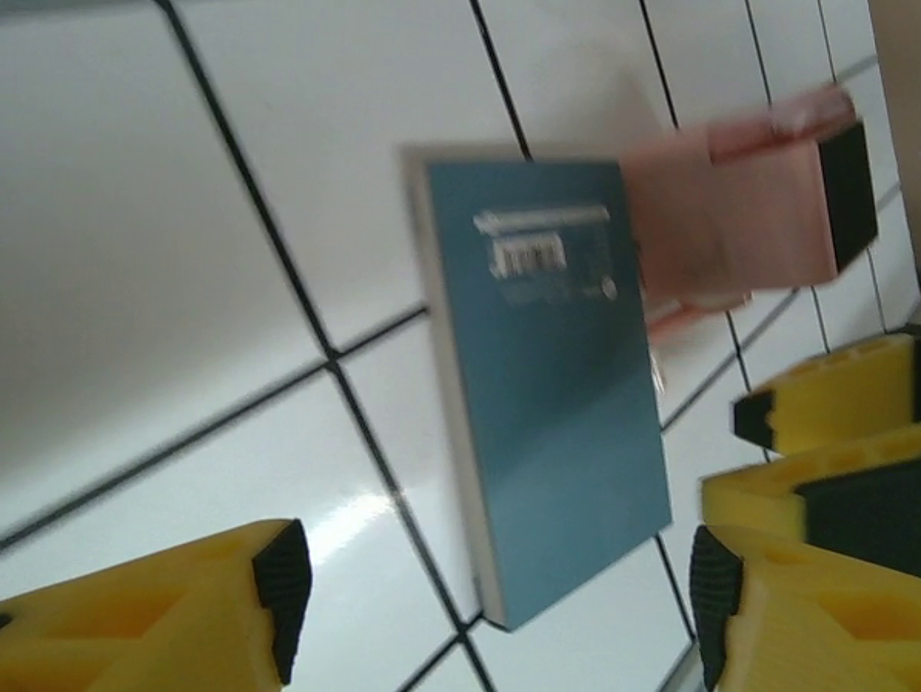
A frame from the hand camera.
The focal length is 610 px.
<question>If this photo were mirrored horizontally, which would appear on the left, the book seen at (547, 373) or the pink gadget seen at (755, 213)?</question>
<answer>the pink gadget</answer>
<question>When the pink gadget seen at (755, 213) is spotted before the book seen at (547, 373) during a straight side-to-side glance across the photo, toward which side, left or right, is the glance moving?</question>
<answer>left</answer>
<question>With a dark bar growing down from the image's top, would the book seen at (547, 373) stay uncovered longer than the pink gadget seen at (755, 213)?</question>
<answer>yes</answer>
